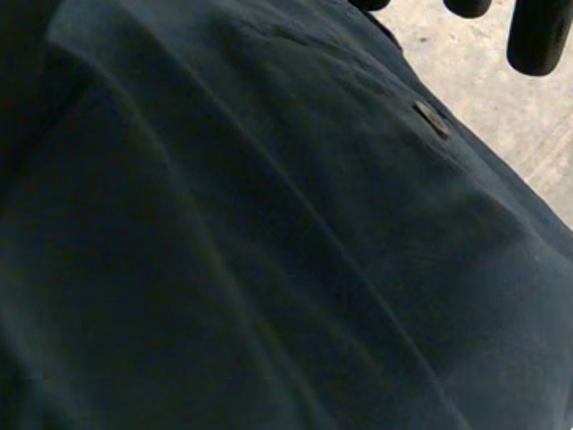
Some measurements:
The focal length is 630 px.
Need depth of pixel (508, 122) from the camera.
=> 26.8 inches
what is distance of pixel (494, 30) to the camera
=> 27.6 inches
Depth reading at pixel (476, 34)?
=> 28.1 inches
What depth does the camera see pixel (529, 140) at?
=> 26.2 inches
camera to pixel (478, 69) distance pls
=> 27.9 inches
